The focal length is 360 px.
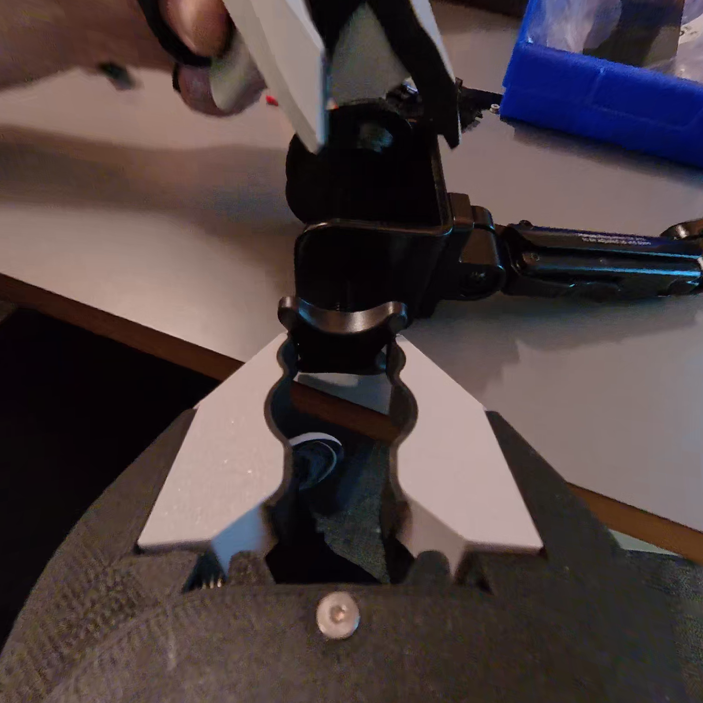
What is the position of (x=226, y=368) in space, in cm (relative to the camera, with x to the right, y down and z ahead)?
(-6.2, 0.9, 17.2)

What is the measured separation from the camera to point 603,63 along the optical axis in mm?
268

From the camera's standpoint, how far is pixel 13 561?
206mm

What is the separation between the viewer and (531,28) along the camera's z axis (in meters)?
0.289

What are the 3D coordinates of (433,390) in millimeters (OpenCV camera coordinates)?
(23, 11, 100)

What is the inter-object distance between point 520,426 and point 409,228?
100 mm

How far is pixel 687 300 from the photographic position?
0.218 metres

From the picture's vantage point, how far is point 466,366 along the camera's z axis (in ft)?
0.577

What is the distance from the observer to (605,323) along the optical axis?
20.1 cm

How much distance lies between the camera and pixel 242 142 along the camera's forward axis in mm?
264

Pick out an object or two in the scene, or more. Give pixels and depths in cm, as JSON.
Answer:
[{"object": "blue bin", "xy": [629, 97], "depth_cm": 27.4}]

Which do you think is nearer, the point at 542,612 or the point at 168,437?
the point at 542,612

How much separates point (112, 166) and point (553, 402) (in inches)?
11.68

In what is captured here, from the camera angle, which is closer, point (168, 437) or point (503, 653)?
point (503, 653)

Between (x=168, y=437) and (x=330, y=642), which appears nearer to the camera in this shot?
(x=330, y=642)

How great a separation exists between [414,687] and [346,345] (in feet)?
0.332

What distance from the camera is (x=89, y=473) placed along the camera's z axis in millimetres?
253

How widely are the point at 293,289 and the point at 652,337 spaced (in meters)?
0.197
